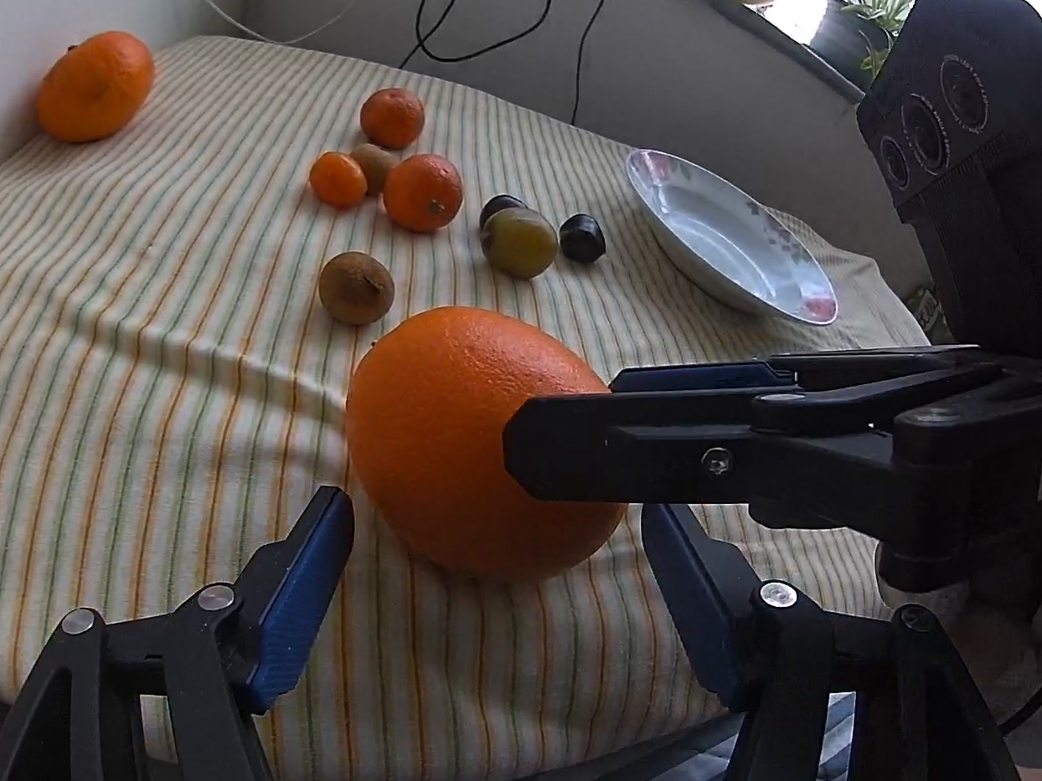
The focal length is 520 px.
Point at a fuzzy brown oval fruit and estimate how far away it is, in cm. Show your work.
Location: (353, 280)
Endpoints: (318, 288), (394, 288)
Apparent size = 394 - 318 = 76 px
Physical size ~ 2.6 cm
Distance = focal length * physical size / apparent size = 520 * 2.6 / 76 = 17.8 cm
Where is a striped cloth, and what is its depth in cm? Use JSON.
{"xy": [93, 397], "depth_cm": 11.8}
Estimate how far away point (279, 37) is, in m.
0.446
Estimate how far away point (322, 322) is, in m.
0.175
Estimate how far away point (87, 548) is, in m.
0.094
